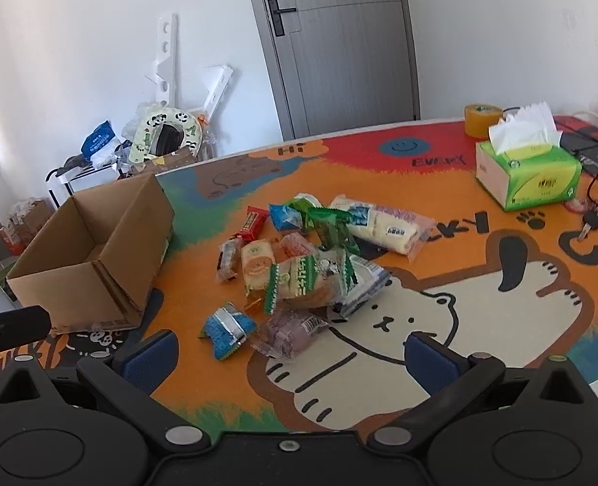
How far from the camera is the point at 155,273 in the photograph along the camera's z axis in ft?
1.313

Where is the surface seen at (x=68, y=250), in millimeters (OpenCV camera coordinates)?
(-327, 10, 430)

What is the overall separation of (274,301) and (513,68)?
3.741ft

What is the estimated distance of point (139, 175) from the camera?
0.451 m

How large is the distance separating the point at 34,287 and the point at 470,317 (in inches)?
17.29

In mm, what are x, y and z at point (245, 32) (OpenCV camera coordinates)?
(-290, -1162, 1703)

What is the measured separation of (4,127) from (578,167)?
9.814ft

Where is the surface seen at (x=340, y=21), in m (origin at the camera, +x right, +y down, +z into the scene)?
(0.239, -1.229, 1.693)

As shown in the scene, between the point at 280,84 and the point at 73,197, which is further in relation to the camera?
the point at 280,84

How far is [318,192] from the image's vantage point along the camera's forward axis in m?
0.517

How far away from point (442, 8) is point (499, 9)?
48.2 centimetres

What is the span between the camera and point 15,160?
1.975 m

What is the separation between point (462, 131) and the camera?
2.034 ft

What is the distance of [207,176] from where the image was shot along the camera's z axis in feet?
2.148

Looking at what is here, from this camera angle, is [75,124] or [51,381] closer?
[51,381]

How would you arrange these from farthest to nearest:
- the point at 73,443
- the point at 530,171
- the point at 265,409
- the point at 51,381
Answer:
the point at 530,171 > the point at 265,409 > the point at 51,381 > the point at 73,443

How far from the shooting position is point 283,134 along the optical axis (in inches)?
81.59

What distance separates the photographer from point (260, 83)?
1881mm

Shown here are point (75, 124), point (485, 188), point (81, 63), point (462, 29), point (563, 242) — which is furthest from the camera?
point (75, 124)

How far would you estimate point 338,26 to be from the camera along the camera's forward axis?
1.712m

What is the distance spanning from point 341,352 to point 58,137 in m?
2.470

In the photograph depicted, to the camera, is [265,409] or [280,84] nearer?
[265,409]

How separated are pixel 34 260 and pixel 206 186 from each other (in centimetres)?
33.0
